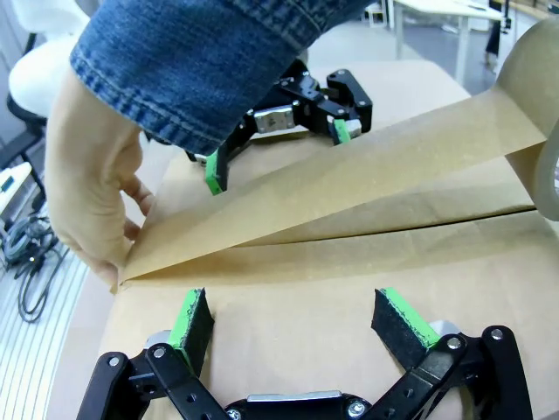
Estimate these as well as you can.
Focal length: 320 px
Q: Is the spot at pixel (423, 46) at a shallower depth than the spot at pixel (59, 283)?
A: no
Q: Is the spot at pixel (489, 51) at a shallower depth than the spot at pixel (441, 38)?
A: yes
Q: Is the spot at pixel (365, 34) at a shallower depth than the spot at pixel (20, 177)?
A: no
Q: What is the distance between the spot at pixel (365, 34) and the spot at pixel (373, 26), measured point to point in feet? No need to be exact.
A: 1 foot
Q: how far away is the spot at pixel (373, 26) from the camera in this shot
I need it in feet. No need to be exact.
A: 11 feet
